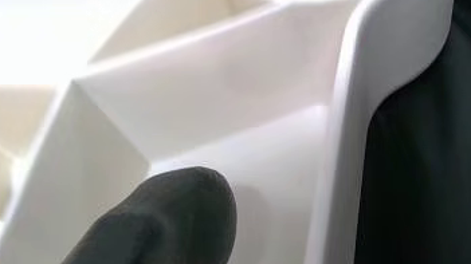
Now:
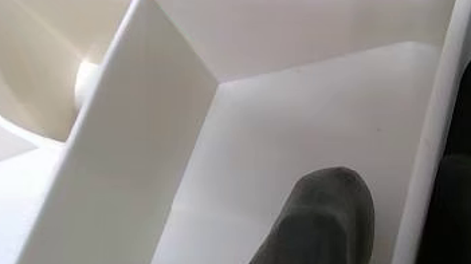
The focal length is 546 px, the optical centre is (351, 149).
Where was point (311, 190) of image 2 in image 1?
on the gripper
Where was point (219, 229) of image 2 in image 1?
out of view
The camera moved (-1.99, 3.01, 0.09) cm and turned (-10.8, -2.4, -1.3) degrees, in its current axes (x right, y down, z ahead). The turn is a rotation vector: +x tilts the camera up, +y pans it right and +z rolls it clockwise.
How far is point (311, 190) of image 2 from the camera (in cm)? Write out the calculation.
In image 1: it moves with the camera, so can't triangulate
Estimated depth ~ 8.1 cm
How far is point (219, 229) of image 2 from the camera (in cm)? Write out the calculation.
In image 1: out of view, so can't triangulate
Estimated depth ~ 12.5 cm
